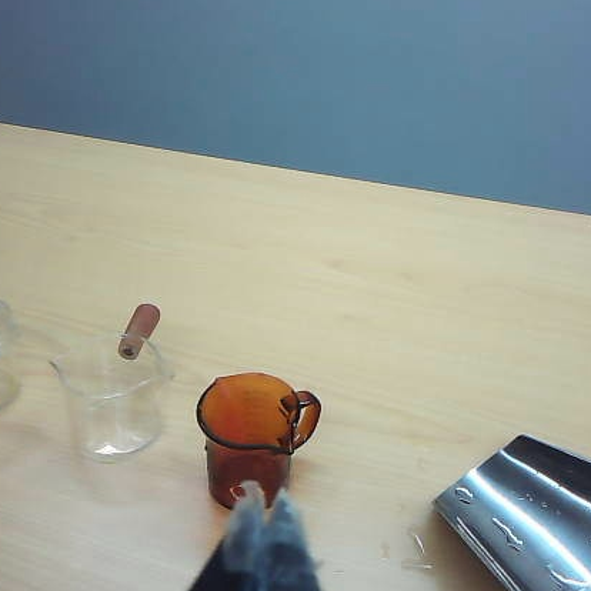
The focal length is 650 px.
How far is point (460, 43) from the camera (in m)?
1.703
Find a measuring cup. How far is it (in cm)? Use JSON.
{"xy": [256, 418], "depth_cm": 38.8}
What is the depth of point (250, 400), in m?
0.390
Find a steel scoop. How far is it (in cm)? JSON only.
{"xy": [567, 528], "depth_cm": 36.8}
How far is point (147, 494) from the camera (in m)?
0.390
